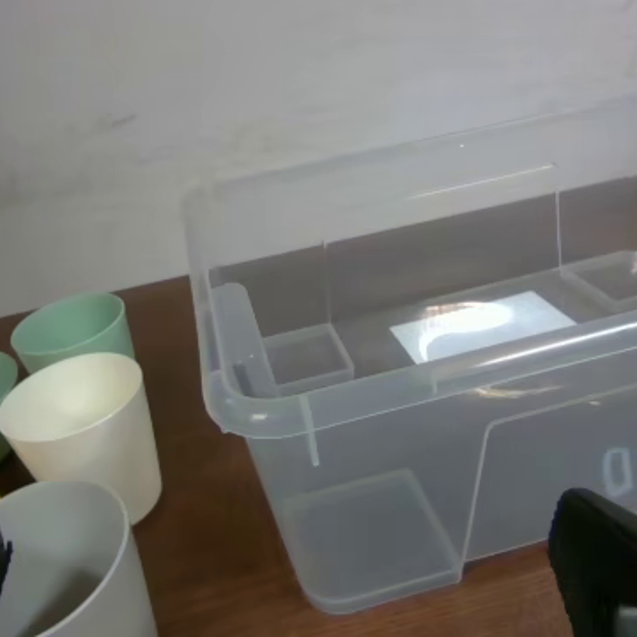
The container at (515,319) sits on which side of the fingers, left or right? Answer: Right
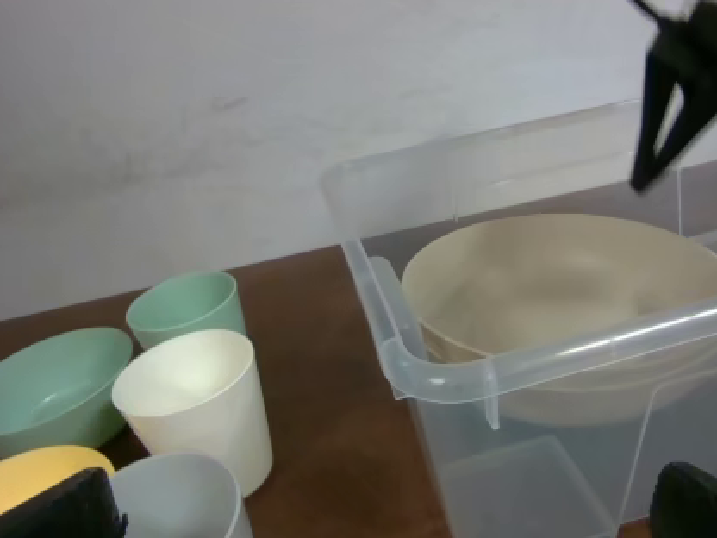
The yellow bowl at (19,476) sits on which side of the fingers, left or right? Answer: Left
